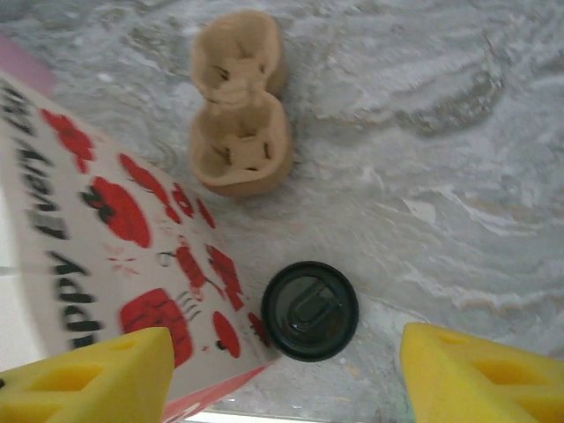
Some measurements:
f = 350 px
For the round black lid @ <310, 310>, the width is 8.8 centimeters.
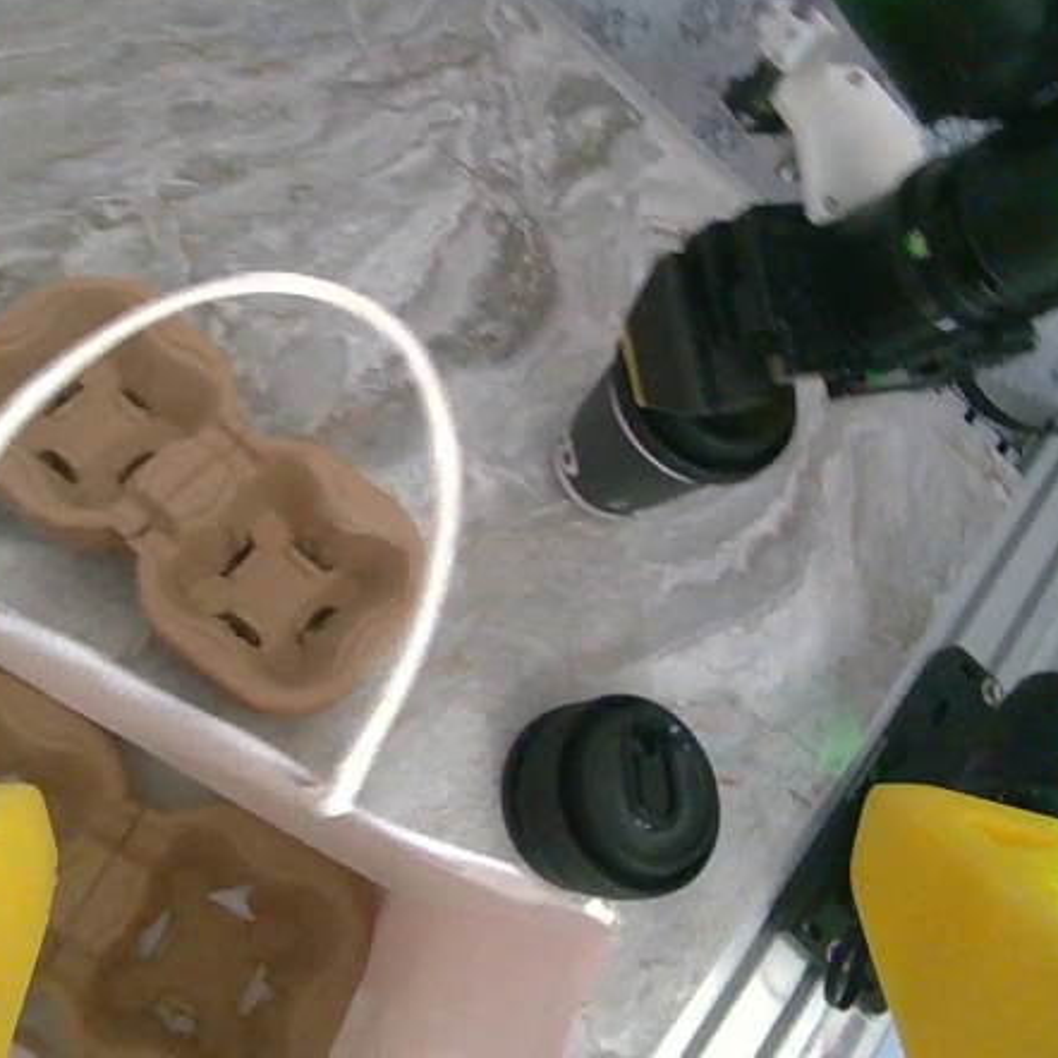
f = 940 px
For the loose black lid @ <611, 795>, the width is 10.0 centimeters.
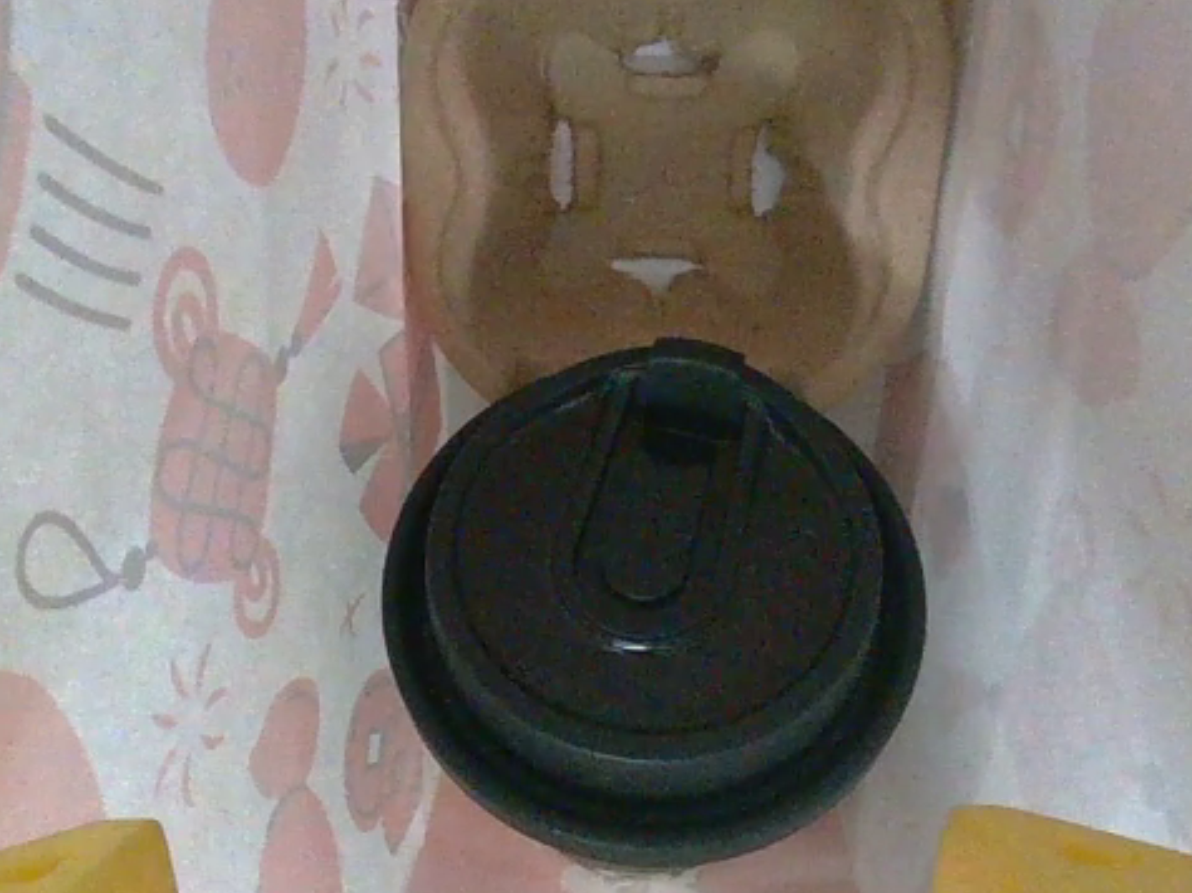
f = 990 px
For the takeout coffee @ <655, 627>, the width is 8.7 centimeters.
